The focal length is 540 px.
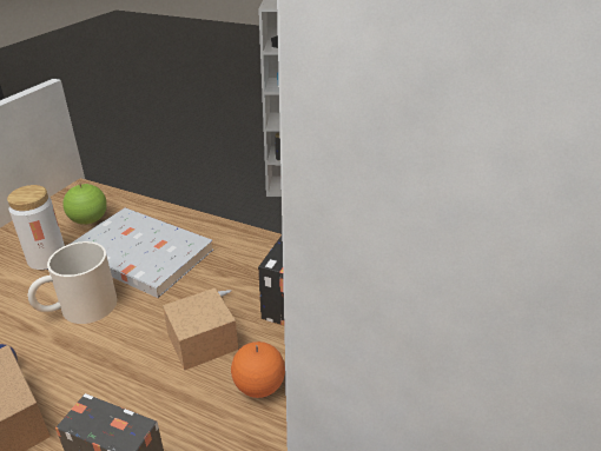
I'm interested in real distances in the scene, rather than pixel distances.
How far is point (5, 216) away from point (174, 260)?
0.372 metres

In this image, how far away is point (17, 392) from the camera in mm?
605

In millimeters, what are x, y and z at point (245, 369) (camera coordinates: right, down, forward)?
(-65, 170, 649)

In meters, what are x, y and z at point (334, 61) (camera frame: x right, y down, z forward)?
(0.017, -0.081, 0.269)

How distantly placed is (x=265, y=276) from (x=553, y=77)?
55.4cm

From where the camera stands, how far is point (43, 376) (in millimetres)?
704

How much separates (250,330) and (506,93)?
23.51 inches

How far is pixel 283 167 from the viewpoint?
32.0cm

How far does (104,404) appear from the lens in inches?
21.90

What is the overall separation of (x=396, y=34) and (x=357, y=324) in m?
0.185

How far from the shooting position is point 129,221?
0.961 meters

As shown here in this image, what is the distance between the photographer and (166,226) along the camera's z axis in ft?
3.112

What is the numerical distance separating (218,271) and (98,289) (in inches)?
7.64

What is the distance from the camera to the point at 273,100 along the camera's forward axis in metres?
2.683

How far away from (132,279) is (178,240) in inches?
4.33

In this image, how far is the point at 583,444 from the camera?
1.026 feet

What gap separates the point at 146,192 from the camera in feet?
9.220

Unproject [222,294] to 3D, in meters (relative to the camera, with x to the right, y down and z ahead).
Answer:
(-0.118, 0.105, 0.819)
